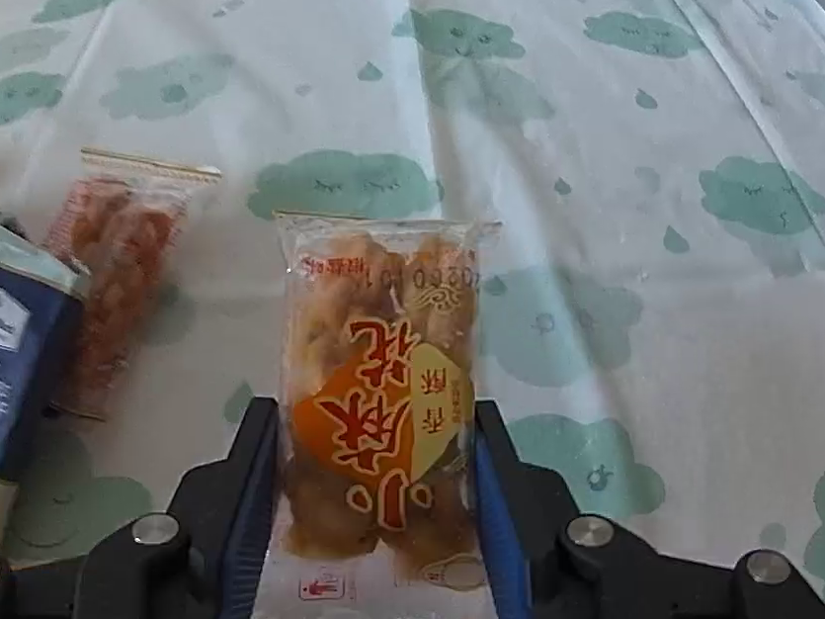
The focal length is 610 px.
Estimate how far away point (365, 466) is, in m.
0.105
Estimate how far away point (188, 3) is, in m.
0.318
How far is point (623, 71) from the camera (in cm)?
27.7
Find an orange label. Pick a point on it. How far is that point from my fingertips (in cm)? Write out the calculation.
Where the fingertips would meet: at (374, 420), depth ≈ 12.9 cm
Orange label: at (383, 418), depth ≈ 10.8 cm
Ahead = object depth − fingertip depth = 10.8 − 12.9 = -2.1 cm
Right of the fingertips ≈ 0.2 cm
Down from the fingertips ≈ -0.6 cm
Straight-line distance = √(ahead² + right² + down²) = √((-2.1)² + 0.2² + (-0.6)²) = 2.2 cm
